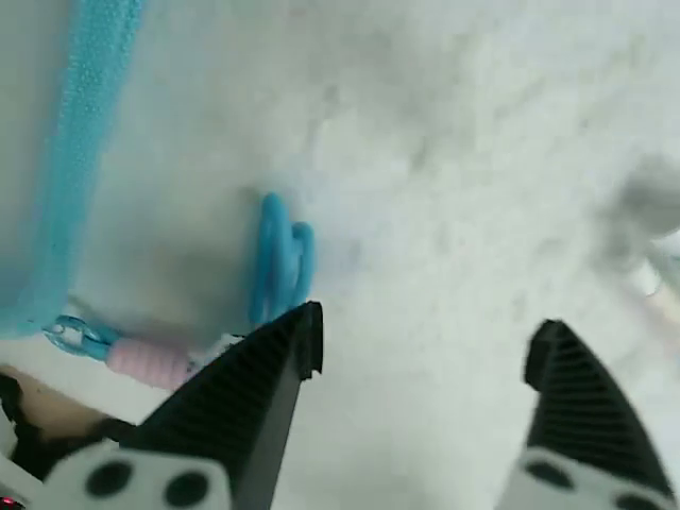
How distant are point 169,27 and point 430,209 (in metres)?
0.097

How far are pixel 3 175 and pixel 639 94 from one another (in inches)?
8.04

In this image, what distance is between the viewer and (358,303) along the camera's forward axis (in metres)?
0.178

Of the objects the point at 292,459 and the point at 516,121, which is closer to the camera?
the point at 516,121

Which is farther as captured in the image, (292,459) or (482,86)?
(292,459)

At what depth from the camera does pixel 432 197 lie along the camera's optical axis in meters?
0.159

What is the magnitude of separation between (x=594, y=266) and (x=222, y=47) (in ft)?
0.465

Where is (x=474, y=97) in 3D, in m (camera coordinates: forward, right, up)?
(0.146, 0.037, 0.048)

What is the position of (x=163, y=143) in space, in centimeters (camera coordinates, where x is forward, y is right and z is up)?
(15.4, -6.0, 3.6)

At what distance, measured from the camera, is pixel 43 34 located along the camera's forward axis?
0.141 meters

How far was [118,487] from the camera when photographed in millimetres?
71

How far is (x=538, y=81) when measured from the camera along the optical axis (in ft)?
0.470

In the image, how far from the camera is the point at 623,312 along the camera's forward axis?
0.579 ft

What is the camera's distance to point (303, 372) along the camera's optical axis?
12.2 centimetres

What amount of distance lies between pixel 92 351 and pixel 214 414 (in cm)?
12.7

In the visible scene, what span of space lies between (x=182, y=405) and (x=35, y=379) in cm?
14.9

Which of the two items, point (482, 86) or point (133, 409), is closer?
point (482, 86)

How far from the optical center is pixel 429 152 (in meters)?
0.153

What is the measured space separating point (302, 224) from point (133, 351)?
8.8 centimetres

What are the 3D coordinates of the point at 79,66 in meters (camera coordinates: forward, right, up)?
(0.145, -0.082, 0.057)

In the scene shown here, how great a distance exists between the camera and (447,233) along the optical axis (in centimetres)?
16.4
